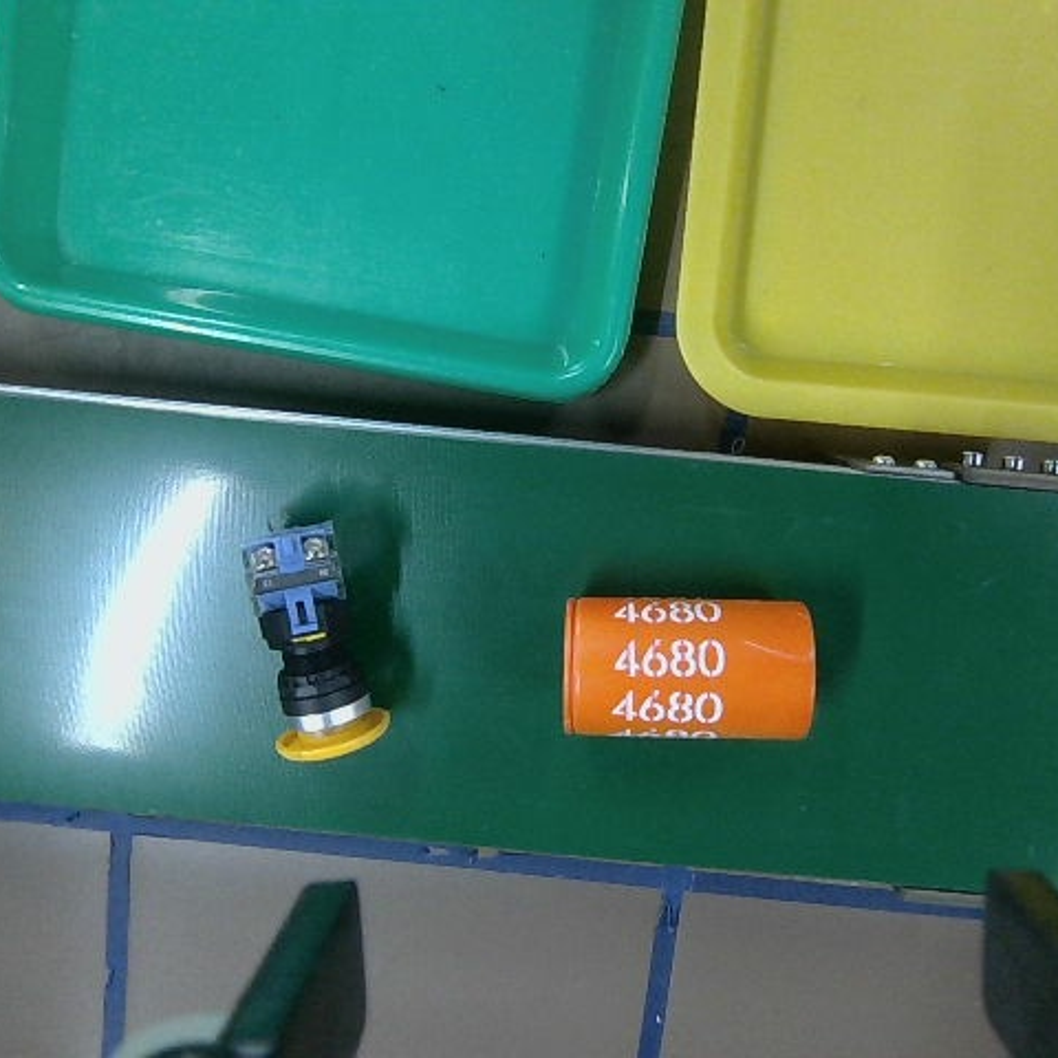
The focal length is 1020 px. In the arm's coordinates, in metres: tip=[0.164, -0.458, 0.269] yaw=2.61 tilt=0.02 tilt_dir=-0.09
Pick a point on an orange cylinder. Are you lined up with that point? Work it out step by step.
Orange cylinder: pixel (657, 666)
Spot straight below the gripper: (639, 660)
Offset right in the image ~ 0.006 m
Offset up in the image ~ -0.002 m
Image right, in the arm's axes = (cos(yaw), sin(yaw)) = (cos(2.61), sin(2.61)) = (-0.862, 0.507)
Image up, in the arm's axes = (-sin(yaw), cos(yaw)) = (-0.507, -0.862)
Move = offset right * image right + offset up * image up = 0.006 * (-0.862, 0.507) + (-0.002) * (-0.507, -0.862) = (-0.004, 0.005) m
Target = tip + move = (0.164, -0.458) + (-0.004, 0.005) = (0.160, -0.453) m
Distance to move = sqrt((-0.004)**2 + 0.005**2) = 0.006 m
Lined up (within 0.02 m)? 0.006 < 0.02, so yes
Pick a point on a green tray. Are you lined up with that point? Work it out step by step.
Green tray: pixel (402, 188)
Spot straight below the gripper: (639, 660)
Offset right in the image ~ -0.089 m
Offset up in the image ~ 0.169 m
Image right, in the arm's axes = (cos(yaw), sin(yaw)) = (cos(2.61), sin(2.61)) = (-0.862, 0.507)
Image up, in the arm's axes = (-sin(yaw), cos(yaw)) = (-0.507, -0.862)
Move = offset right * image right + offset up * image up = -0.089 * (-0.862, 0.507) + 0.169 * (-0.507, -0.862) = (-0.009, -0.191) m
Target = tip + move = (0.164, -0.458) + (-0.009, -0.191) = (0.155, -0.649) m
Distance to move = sqrt((-0.009)**2 + (-0.191)**2) = 0.191 m
Lined up (within 0.02 m)? 0.191 >= 0.02, so no
